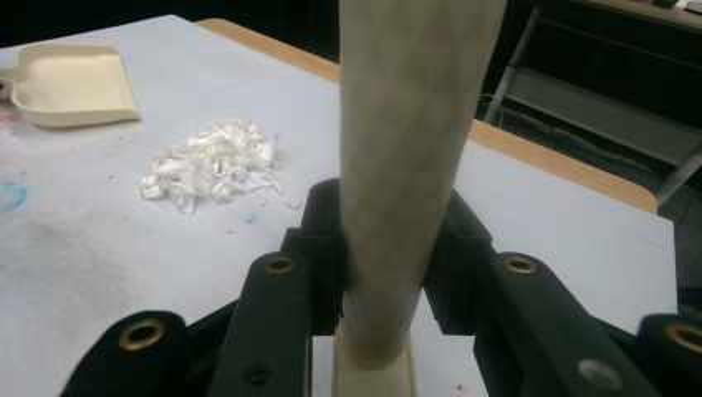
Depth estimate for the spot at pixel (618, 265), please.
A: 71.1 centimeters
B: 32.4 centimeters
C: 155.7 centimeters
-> B: 32.4 centimeters
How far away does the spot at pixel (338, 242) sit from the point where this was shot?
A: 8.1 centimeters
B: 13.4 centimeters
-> A: 8.1 centimeters
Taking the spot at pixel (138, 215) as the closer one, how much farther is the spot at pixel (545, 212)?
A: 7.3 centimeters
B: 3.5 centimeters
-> A: 7.3 centimeters
